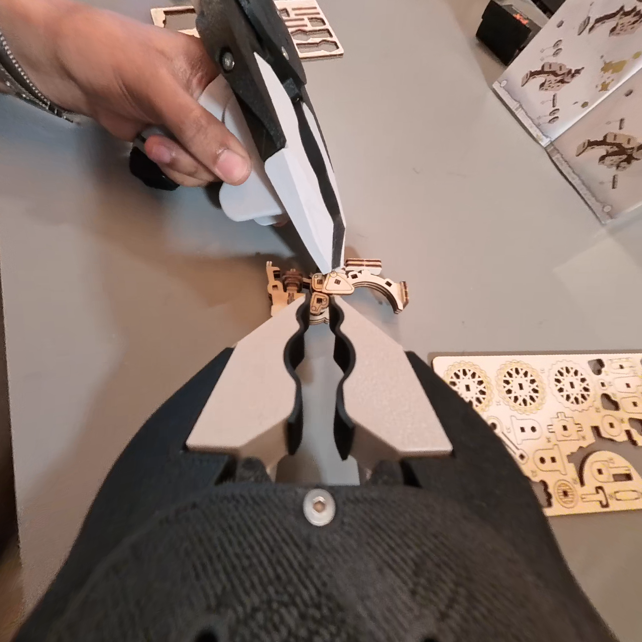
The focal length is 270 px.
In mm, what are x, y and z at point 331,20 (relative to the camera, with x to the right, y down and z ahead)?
(11, -318, 285)

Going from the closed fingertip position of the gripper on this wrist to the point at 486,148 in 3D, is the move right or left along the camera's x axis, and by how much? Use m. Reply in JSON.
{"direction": "right", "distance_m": 0.151}

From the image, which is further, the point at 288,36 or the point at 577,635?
the point at 288,36

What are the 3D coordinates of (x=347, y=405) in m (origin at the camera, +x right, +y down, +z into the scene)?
(0.007, 0.023, 0.074)

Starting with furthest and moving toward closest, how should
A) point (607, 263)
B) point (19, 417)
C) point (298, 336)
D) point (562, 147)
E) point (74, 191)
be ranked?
point (562, 147) → point (607, 263) → point (74, 191) → point (19, 417) → point (298, 336)

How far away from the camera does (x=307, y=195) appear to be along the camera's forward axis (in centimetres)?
13.5

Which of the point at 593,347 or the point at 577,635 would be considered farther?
the point at 593,347

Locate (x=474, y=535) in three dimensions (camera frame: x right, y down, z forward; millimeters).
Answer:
(26, 37, 46)

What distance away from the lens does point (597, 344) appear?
19.2 cm

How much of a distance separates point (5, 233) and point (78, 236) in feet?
0.14

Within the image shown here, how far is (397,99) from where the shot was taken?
25.5 centimetres

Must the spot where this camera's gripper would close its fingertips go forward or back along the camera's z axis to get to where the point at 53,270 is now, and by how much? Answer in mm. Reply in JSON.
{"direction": "forward", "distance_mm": 19}

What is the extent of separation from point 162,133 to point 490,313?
9.49 inches

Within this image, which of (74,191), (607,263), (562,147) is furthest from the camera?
(562,147)

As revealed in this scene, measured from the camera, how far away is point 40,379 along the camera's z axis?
0.15 meters

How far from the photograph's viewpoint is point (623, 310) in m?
0.20

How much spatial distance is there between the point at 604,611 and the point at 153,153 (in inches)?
13.70

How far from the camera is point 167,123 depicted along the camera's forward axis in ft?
0.45

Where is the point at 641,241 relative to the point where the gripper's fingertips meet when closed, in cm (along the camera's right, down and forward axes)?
(26.9, -5.3, 7.4)

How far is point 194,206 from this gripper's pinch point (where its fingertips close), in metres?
0.12

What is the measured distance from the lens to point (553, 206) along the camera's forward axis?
0.757 feet

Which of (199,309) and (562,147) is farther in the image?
(562,147)

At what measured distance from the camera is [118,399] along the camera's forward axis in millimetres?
152

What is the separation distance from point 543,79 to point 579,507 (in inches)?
13.34

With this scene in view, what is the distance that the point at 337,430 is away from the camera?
78 mm

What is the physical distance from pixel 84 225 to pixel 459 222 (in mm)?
274

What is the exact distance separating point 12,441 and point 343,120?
12.55 inches
